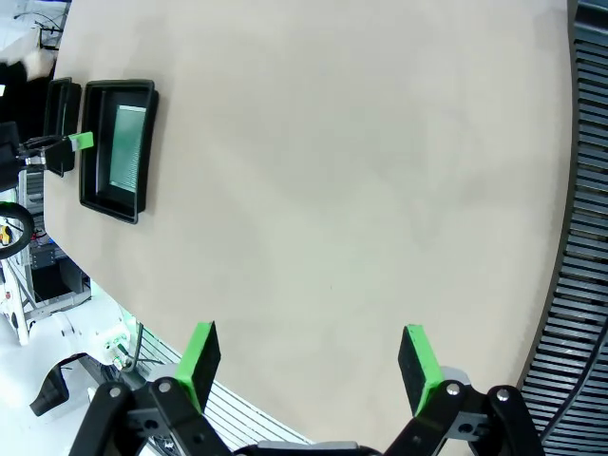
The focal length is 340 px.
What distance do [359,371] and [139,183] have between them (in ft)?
1.158

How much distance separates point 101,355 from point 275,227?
28.18 inches

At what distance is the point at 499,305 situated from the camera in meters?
0.246

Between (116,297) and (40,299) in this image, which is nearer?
(116,297)

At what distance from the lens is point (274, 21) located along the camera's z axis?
29.6cm

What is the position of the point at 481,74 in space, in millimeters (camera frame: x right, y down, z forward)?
(139, -128, 221)

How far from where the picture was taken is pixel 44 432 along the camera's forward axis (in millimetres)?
2031

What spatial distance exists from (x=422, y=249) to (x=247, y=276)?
0.189 metres

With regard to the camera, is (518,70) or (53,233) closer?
(518,70)

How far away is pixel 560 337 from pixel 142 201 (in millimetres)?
492

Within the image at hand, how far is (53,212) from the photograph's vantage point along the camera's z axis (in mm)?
628

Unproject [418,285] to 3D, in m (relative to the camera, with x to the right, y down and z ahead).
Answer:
(0.098, 0.042, 0.278)

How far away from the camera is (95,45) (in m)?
0.461

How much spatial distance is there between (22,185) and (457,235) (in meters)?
1.813

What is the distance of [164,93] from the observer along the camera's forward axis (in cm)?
38.5

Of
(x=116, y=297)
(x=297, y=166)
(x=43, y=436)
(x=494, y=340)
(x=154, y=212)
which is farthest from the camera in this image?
(x=43, y=436)

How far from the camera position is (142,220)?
44.5cm

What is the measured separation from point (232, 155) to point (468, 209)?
0.239m

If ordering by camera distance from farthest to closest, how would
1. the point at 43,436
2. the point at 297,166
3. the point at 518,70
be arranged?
the point at 43,436 > the point at 297,166 > the point at 518,70

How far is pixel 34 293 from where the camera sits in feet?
6.642

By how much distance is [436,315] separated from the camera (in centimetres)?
27.3

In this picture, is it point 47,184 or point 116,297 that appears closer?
point 116,297

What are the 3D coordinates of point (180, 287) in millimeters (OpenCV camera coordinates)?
(-164, 67, 427)
